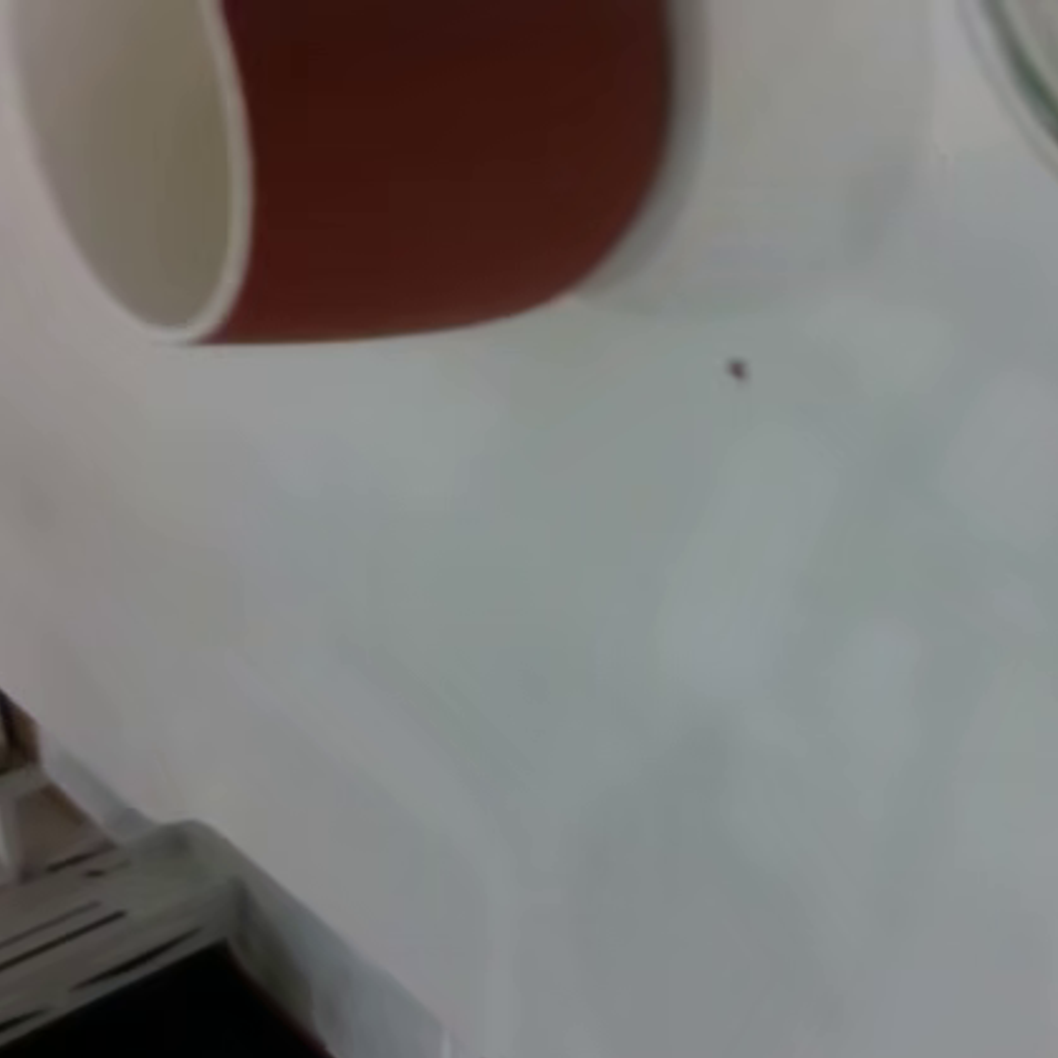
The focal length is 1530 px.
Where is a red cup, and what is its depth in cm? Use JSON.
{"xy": [271, 170], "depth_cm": 22.6}
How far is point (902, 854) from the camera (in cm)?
30.6
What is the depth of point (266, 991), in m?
1.353
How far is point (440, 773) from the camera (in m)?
0.424
